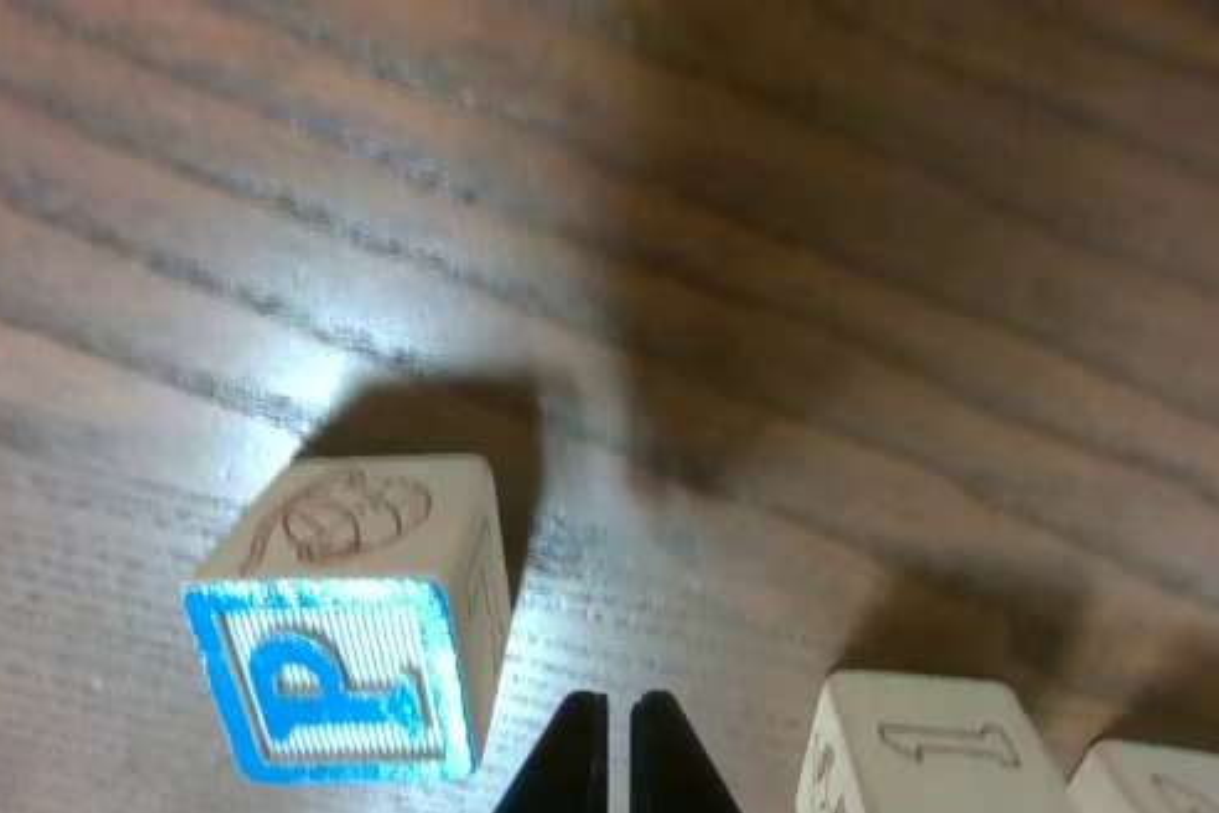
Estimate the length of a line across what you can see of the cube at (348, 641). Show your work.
Physical size ~ 4.0 cm
Edge pixels: (344, 458), (352, 778)
Apparent size = sqrt((352 - 344)**2 + (778 - 458)**2) = 320 px
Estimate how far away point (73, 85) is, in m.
0.092
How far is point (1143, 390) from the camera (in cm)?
10.5
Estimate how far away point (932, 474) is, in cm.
11.1
